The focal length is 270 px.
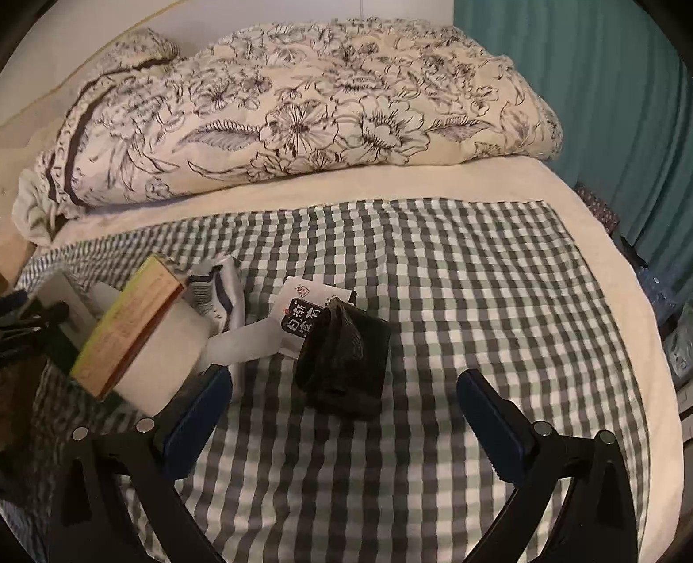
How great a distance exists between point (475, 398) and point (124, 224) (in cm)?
53.2

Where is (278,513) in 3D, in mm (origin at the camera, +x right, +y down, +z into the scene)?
(-41, 140, 117)

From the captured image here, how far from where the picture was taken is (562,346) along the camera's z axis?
0.558 feet

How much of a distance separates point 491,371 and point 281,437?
6.04 inches

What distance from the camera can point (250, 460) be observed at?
0.144m

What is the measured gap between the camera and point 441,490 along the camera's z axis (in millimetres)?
124

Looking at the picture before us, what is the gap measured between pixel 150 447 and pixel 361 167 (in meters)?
0.395

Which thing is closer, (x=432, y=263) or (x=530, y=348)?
(x=530, y=348)

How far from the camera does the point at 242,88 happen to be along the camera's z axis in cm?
30.7

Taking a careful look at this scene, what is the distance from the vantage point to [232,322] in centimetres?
17.2

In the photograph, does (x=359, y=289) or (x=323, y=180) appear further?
(x=323, y=180)

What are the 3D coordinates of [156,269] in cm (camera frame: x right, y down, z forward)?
(-11.0, -0.8, 13.0)

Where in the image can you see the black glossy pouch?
(346, 360)

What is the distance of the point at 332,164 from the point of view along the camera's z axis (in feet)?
1.169

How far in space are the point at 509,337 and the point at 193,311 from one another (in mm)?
232

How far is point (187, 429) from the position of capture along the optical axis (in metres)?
0.064

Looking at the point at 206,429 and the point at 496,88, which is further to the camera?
the point at 496,88

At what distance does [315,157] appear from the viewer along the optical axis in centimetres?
34.0
